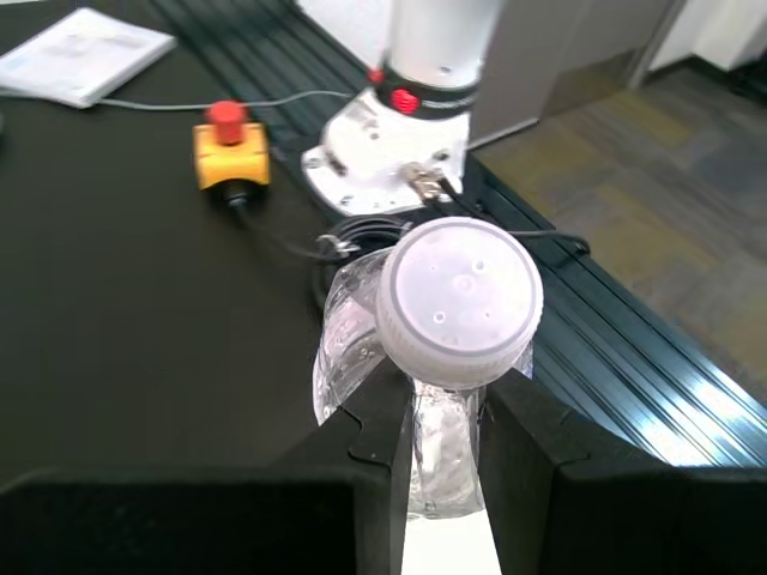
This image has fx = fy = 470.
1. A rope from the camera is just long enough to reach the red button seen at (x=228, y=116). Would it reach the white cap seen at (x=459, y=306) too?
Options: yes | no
yes
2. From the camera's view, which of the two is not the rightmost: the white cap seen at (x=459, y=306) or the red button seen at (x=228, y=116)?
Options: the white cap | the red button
the red button
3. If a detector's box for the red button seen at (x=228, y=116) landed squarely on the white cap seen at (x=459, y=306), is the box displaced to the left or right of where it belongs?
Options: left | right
right
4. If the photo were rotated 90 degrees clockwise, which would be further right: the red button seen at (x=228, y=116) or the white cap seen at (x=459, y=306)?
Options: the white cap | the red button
the red button
